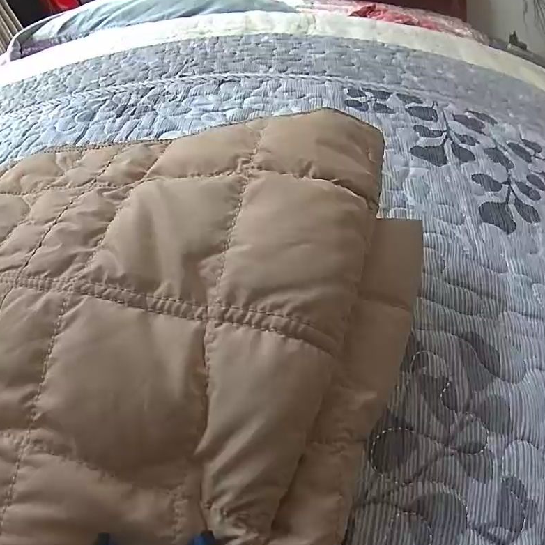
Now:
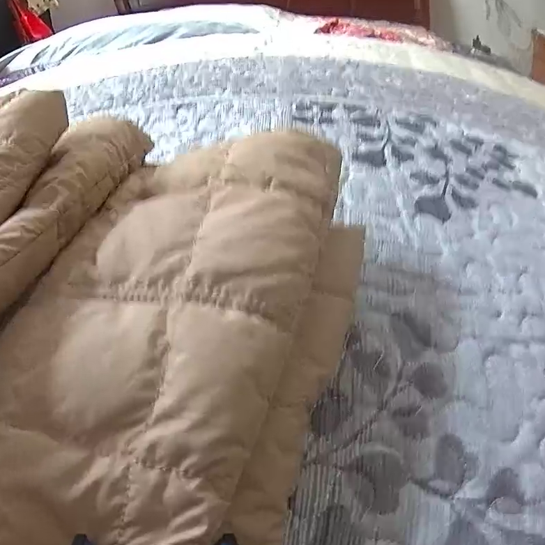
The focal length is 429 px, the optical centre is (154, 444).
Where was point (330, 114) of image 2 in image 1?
[385, 102]
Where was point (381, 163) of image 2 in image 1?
[442, 161]
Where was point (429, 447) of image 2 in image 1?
[492, 491]
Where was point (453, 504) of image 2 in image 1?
out of view
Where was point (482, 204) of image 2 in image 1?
out of view
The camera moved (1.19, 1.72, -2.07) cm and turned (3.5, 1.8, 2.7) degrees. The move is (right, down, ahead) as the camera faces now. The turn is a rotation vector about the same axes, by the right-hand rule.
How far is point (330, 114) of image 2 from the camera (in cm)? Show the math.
Match in image 1: (385, 102)
Lens distortion: too large to triangulate
Depth by eye ≈ 25.3 cm
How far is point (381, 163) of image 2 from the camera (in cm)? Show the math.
Match in image 1: (442, 161)
Lens distortion: too large to triangulate
Depth by eye ≈ 21.5 cm
